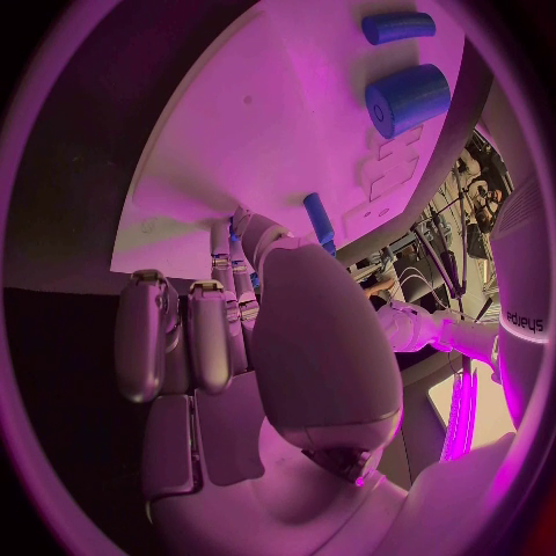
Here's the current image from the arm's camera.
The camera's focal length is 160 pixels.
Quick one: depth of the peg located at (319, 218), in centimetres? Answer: 13 cm
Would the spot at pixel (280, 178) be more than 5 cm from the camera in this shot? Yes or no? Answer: yes
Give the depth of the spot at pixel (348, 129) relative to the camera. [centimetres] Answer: 9 cm
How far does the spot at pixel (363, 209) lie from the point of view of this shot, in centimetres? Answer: 20 cm
